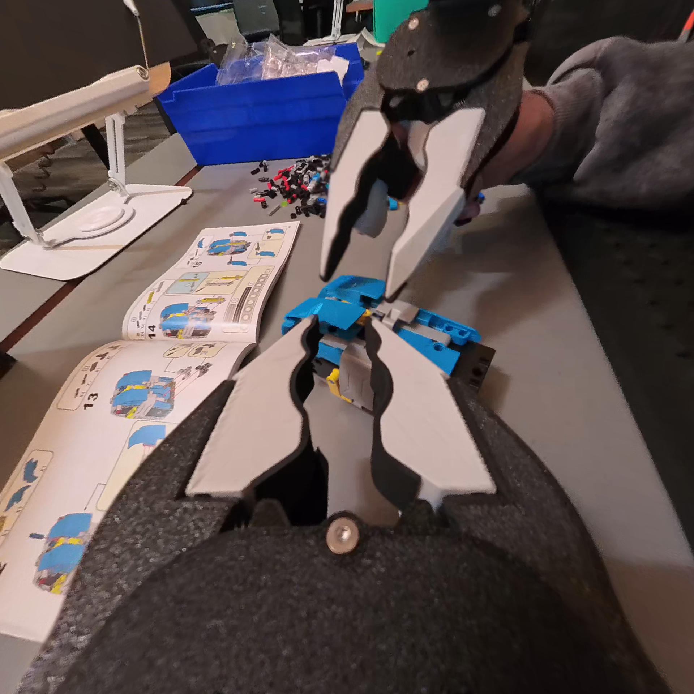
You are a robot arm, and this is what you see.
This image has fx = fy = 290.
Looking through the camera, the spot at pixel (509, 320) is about twenty-three centimetres away.
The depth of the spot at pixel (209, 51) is sixty-four centimetres.
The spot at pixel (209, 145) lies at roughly forty-eight centimetres from the camera.
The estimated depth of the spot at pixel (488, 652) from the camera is four centimetres.
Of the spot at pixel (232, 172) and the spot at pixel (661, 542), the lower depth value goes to the spot at pixel (661, 542).
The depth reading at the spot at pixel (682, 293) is twenty centimetres.
